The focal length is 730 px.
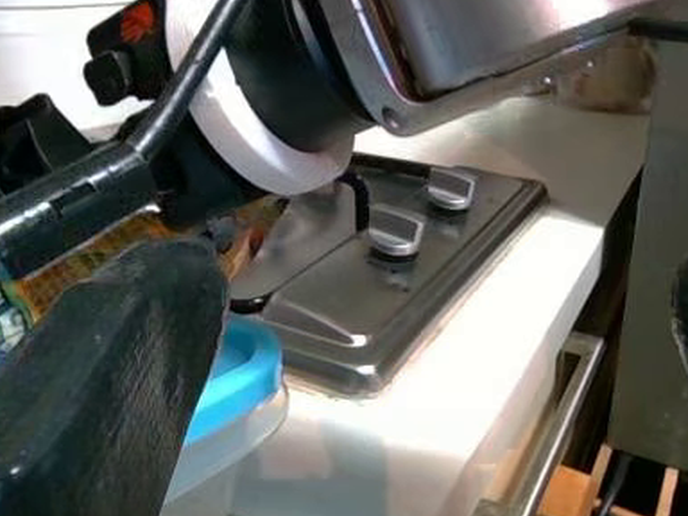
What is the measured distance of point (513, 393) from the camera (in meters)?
0.33

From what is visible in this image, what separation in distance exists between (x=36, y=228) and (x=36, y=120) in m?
0.07

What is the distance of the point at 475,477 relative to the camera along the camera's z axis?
0.30 meters

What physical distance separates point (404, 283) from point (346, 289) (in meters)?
0.03

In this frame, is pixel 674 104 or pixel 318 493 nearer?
pixel 318 493

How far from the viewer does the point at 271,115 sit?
6.35 inches

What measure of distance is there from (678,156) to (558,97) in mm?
405

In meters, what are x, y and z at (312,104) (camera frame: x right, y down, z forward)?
(-0.007, -0.033, 0.159)

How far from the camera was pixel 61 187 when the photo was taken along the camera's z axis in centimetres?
13.2

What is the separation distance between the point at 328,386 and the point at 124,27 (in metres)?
0.19

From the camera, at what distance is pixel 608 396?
1.744ft

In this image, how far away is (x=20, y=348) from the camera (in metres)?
0.07

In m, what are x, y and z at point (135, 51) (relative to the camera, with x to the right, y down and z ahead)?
(-0.053, -0.052, 0.183)

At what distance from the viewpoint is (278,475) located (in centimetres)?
28.5

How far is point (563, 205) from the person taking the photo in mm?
534

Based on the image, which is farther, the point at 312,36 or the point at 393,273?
the point at 393,273

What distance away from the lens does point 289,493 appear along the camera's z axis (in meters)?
0.28

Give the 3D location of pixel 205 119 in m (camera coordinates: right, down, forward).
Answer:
(-0.030, -0.030, 0.159)

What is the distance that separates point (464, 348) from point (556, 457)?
10.0 cm

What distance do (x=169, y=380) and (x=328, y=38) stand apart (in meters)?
0.09

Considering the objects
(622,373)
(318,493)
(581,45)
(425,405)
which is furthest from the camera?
(622,373)

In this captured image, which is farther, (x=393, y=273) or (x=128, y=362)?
(x=393, y=273)

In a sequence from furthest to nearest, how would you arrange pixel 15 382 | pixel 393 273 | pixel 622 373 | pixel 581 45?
pixel 622 373 > pixel 393 273 > pixel 581 45 > pixel 15 382
